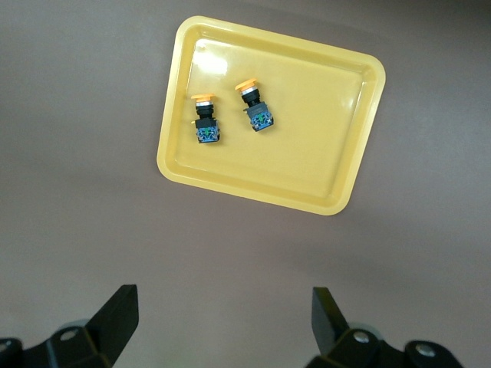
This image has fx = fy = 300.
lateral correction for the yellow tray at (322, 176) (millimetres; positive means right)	+147
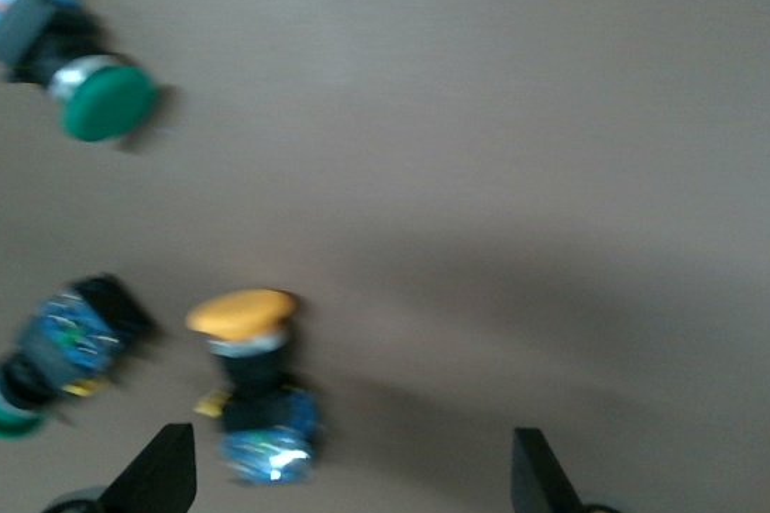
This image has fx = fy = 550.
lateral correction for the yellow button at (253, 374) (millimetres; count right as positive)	-45
